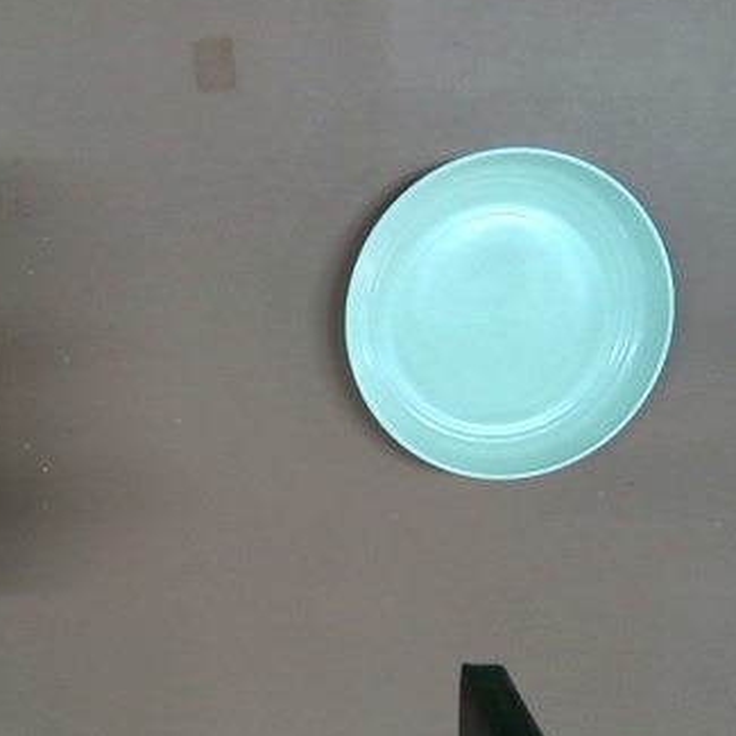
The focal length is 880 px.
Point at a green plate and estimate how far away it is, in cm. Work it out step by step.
Location: (512, 295)
Opposite edges: (390, 433), (628, 194)
Size in pixels = sqrt((628 - 390)**2 + (433 - 194)**2) = 337 px
Actual size ~ 19.9 cm
Distance = focal length * actual size / size in pixels = 880 * 19.9 / 337 = 52.0 cm
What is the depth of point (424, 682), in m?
0.587
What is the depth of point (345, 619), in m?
0.575
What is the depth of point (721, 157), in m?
0.533
